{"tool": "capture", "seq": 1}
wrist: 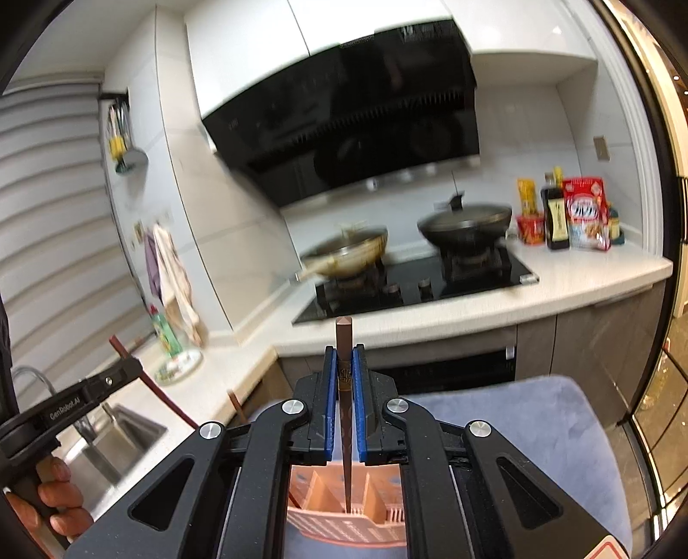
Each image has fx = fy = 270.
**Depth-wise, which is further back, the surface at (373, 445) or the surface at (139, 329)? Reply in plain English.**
The surface at (139, 329) is deeper.

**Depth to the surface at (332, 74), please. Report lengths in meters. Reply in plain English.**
It's about 0.599 meters away.

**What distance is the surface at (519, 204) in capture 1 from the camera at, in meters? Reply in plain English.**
About 0.933 meters from the camera.

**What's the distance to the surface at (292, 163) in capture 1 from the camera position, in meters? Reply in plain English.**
Maybe 0.955 meters.

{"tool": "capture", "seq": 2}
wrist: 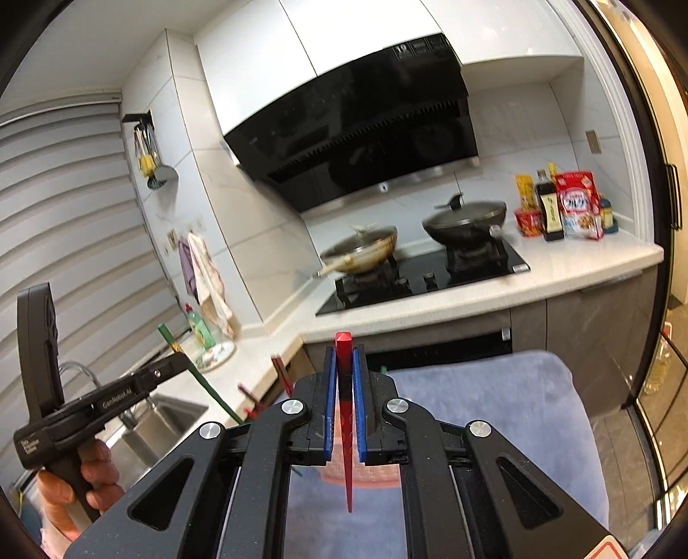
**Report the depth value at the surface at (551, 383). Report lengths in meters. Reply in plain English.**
Looks like 0.375 meters.

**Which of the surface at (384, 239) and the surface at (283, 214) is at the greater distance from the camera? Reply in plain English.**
The surface at (283, 214) is the more distant one.

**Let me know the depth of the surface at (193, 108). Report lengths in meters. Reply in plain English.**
Roughly 0.751 meters.

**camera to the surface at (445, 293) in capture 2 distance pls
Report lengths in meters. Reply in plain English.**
0.774 meters.

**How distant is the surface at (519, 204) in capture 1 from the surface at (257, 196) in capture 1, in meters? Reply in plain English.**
Close to 1.134 meters.

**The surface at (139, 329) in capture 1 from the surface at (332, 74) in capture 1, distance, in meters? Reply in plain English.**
About 1.175 meters.

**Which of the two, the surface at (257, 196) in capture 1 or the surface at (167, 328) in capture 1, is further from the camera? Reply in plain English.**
My answer is the surface at (257, 196) in capture 1.

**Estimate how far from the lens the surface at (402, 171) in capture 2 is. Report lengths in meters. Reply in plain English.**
The camera is 1.053 meters from the surface at (402, 171) in capture 2.

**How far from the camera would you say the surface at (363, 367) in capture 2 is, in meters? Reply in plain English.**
Somewhere near 0.099 meters.

